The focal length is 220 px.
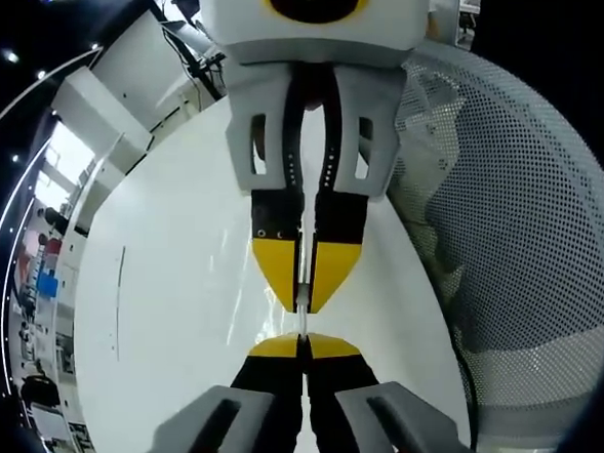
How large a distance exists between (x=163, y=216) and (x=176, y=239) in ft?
0.339

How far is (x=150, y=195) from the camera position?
1.627ft

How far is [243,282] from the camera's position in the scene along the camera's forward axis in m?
0.260

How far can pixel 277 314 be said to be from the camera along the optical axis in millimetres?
226

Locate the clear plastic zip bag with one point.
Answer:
[303, 322]

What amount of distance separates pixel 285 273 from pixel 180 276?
268 millimetres

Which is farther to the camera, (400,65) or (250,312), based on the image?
(250,312)

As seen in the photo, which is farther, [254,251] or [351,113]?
[254,251]

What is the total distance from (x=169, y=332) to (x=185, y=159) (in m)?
0.424

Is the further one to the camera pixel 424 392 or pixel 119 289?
pixel 119 289

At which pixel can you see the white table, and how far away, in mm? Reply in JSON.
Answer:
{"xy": [171, 293], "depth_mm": 299}

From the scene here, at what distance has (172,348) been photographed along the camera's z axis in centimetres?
25.1

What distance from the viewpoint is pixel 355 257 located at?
115 millimetres

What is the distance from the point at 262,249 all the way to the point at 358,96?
0.300 ft

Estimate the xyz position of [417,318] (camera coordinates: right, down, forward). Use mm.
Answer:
(110, 86, 172)

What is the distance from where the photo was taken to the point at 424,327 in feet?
0.543

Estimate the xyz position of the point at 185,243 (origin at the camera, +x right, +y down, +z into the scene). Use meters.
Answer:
(-0.202, 0.028, 0.337)

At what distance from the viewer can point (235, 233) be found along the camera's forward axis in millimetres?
303

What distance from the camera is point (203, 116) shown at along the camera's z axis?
608mm
